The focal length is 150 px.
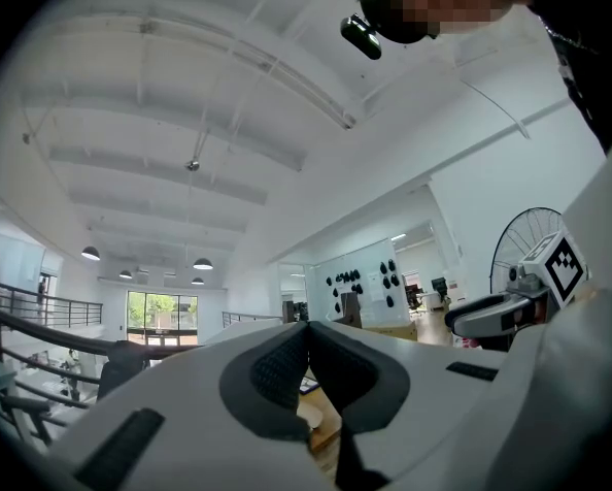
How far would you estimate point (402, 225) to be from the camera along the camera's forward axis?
310.1cm

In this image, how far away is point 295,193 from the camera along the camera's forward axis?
2751 mm

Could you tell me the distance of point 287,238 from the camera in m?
2.706

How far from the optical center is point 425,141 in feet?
3.663

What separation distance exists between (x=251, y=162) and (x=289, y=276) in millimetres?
4005

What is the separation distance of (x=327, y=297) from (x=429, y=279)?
14.379 feet

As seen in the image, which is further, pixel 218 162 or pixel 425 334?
pixel 425 334

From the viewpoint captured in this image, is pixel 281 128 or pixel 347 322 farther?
pixel 281 128

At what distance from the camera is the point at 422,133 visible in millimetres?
1126

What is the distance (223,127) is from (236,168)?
36.47 inches

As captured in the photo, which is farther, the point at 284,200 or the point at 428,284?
the point at 428,284

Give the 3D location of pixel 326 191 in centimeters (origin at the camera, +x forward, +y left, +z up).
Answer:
(212.2, -28.4, 76.6)

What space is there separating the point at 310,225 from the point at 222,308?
583.0 cm

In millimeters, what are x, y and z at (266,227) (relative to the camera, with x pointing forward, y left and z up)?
(3499, 911, 416)

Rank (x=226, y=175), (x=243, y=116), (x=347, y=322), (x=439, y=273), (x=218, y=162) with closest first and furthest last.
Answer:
(x=347, y=322)
(x=243, y=116)
(x=218, y=162)
(x=226, y=175)
(x=439, y=273)

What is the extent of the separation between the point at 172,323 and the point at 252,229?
525.3cm

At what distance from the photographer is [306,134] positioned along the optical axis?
2202 mm

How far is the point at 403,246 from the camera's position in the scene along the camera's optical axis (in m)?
5.879

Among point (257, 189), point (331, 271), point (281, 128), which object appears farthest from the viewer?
point (331, 271)

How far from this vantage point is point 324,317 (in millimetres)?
4326

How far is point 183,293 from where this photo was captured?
5012mm

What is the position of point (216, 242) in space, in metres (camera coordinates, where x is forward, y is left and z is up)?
(5.152, 3.205, 0.094)

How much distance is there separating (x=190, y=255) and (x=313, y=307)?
497.3 cm
